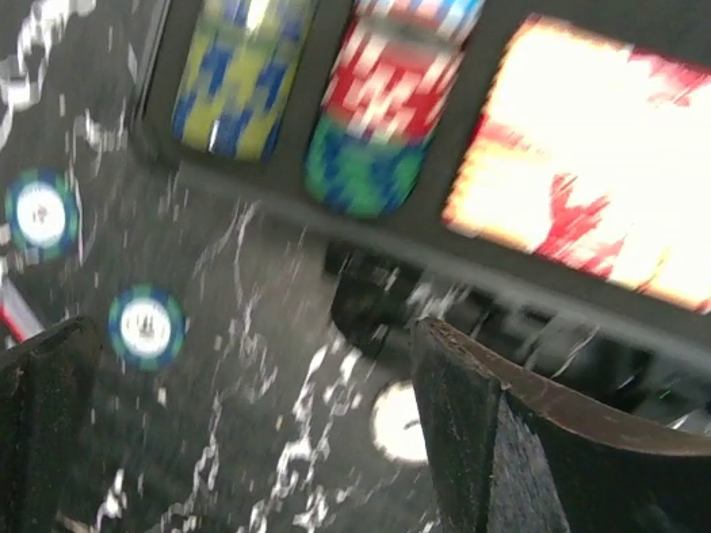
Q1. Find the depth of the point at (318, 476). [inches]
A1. Approximately 11.4 in.

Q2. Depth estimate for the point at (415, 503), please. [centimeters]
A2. Maybe 29.0 cm.

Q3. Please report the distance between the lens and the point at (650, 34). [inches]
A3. Looks like 7.6 in.

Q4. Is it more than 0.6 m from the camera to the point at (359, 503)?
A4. No.

